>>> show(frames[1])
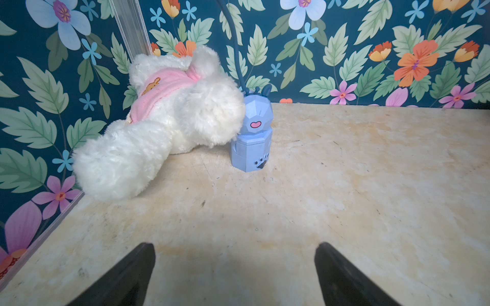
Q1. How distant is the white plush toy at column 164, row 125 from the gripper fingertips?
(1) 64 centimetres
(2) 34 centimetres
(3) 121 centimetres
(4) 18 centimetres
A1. (4)

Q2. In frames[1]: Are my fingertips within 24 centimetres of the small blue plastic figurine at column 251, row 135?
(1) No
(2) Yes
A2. (2)

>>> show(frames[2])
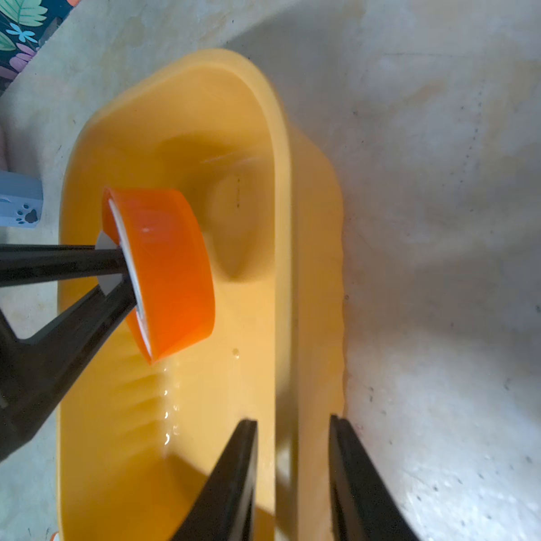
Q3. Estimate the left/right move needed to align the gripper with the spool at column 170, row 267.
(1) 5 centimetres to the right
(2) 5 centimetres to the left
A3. (2)

